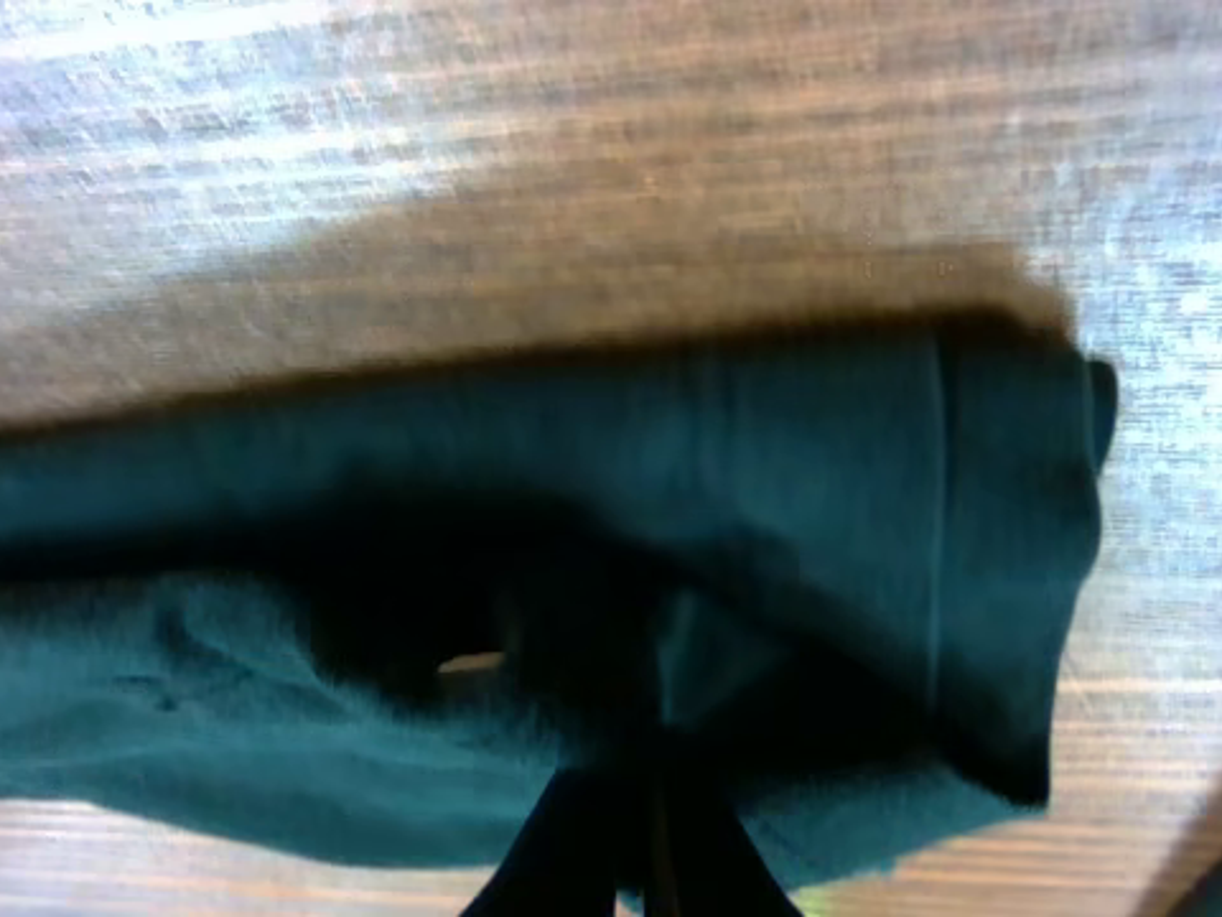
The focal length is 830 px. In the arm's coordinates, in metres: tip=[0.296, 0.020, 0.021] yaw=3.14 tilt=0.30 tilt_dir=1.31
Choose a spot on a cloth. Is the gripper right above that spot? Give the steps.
Cloth: pixel (752, 533)
Spot straight below the gripper: (639, 628)
Gap right in the image ≈ 0.013 m
Gap up in the image ≈ 0.013 m
Image right, in the arm's axes = (cos(yaw), sin(yaw)) = (cos(3.14), sin(3.14)) = (-1.000, 0.002)
Image up, in the arm's axes = (-sin(yaw), cos(yaw)) = (-0.002, -1.000)
Move = gap right × image right + gap up × image up = 0.013 × (-1.000, 0.002) + 0.013 × (-0.002, -1.000) = (-0.013, -0.013) m
Target = tip + move = (0.296, 0.020) + (-0.013, -0.013) = (0.283, 0.007) m
Length of the move = √((-0.013)² + (-0.013)²) = 0.018 m
Lined up (within 0.02 m)? 0.018 < 0.02, so yes
